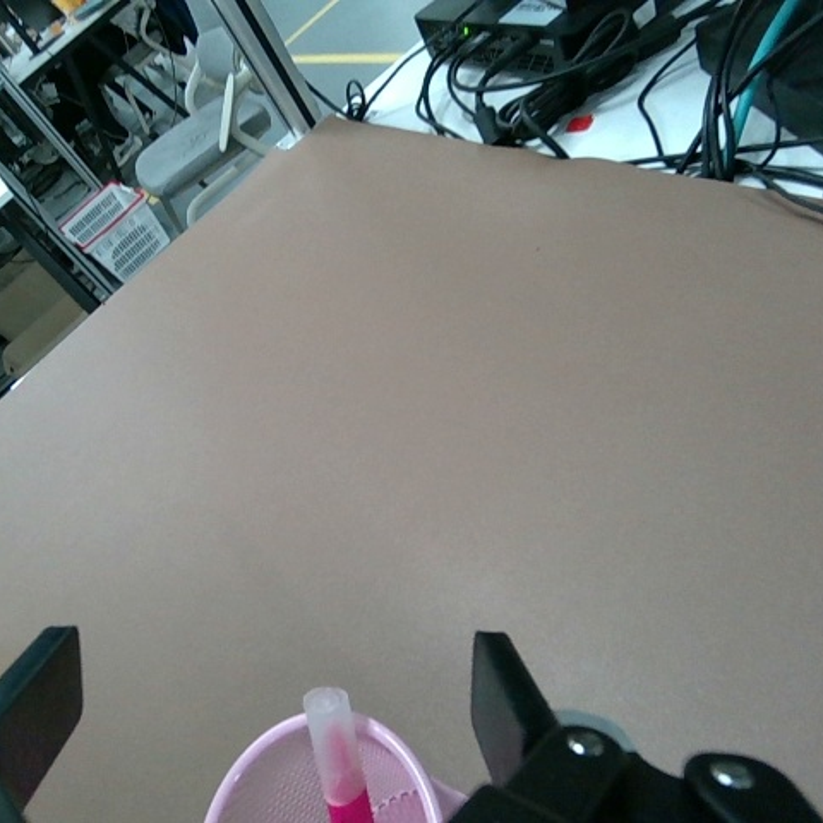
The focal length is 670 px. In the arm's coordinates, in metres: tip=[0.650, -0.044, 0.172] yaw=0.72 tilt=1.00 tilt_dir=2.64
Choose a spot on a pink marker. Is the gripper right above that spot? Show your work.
Pink marker: at (331, 720)
Going straight down, the gripper lands at: (405, 770)
Error right in the picture ≈ -0.017 m
Error up in the picture ≈ 0.014 m
Picture right, in the arm's axes = (cos(yaw), sin(yaw)) = (cos(0.72), sin(0.72)) = (0.752, 0.659)
Picture up, in the arm's axes = (-sin(yaw), cos(yaw)) = (-0.659, 0.752)
Move = error right × picture right + error up × picture up = -0.017 × (0.752, 0.659) + 0.014 × (-0.659, 0.752) = (-0.022, -0.001) m
New position = tip + move = (0.650, -0.044) + (-0.022, -0.001) = (0.628, -0.045) m
Length of the move = √((-0.022)² + (-0.001)²) = 0.022 m
Lined up (within 0.02 m)? 0.022 ≥ 0.02, so no
